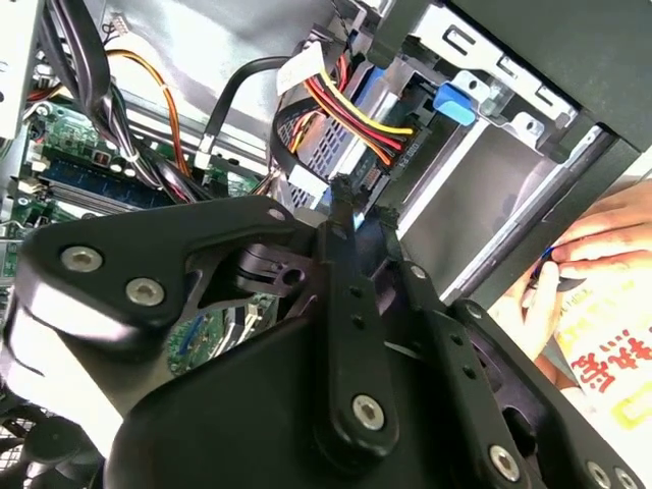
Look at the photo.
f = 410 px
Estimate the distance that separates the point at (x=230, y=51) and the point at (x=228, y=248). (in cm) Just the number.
22.5
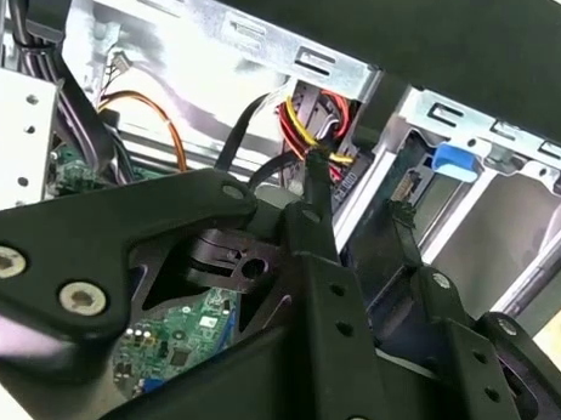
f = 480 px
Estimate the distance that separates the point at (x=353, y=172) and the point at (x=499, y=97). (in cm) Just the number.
7.2
